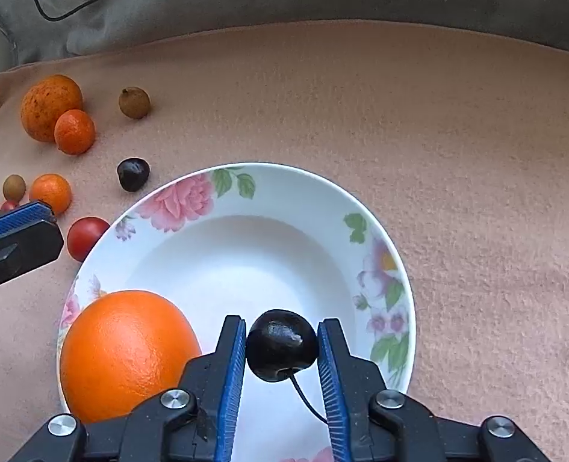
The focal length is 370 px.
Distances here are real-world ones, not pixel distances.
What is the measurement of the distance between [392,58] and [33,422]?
1.185 ft

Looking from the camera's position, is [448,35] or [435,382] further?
[448,35]

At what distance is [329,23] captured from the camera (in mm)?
276

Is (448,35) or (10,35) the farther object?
(10,35)

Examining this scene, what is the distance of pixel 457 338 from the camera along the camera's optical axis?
0.154 meters

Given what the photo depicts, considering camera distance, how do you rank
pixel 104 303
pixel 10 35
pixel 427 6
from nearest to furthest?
pixel 104 303
pixel 427 6
pixel 10 35

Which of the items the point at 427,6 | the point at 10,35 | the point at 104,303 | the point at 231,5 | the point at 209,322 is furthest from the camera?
the point at 10,35

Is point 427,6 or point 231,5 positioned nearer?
point 427,6

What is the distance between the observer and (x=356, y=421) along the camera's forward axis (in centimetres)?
7.3

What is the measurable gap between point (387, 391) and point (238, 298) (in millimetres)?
121

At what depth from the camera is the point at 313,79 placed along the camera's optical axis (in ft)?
0.867

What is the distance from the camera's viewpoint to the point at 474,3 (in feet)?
0.712

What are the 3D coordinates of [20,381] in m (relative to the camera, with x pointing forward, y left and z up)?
(0.192, 0.181, -0.104)

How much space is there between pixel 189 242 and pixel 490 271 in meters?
0.162

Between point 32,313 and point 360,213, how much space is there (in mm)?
233

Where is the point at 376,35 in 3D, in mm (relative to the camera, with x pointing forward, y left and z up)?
(263, -75, 157)

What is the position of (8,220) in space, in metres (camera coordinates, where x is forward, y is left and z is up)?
(0.138, 0.128, 0.005)

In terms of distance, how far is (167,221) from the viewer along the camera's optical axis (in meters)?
0.204

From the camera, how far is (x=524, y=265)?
16.1 centimetres

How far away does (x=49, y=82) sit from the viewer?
0.970 feet

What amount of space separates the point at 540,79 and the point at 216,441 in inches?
11.64

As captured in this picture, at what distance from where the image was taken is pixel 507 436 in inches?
2.41

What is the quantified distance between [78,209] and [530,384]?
0.318m
